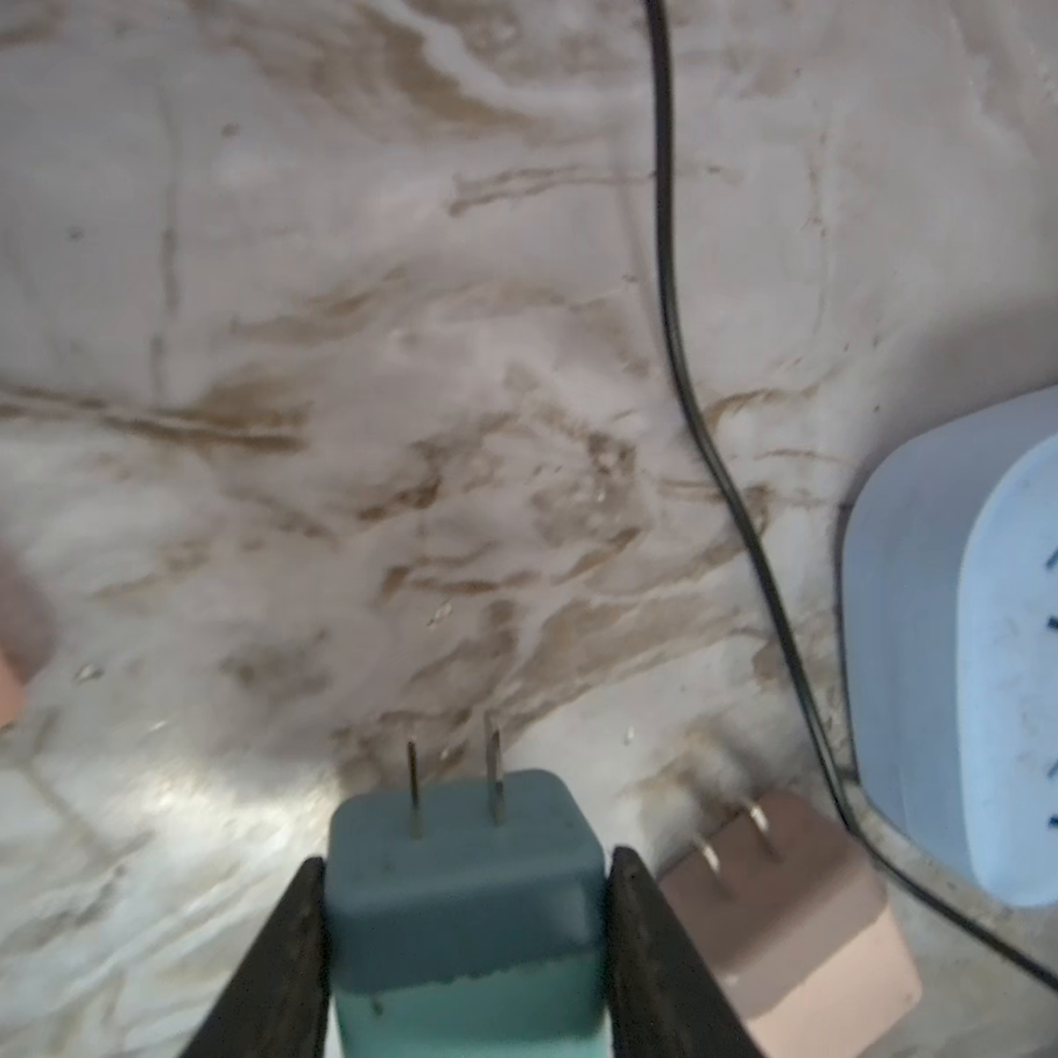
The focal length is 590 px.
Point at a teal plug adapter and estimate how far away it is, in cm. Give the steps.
Pixel: (468, 875)
Opposite edges: (324, 899), (605, 894)
Apparent size = sqrt((605 - 324)**2 + (899 - 894)**2) = 281 px
Real size ~ 3.9 cm
Depth = focal length * real size / apparent size = 590 * 3.9 / 281 = 8.2 cm
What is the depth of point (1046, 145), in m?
0.127
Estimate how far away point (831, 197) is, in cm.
11.9
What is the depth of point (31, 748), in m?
0.105
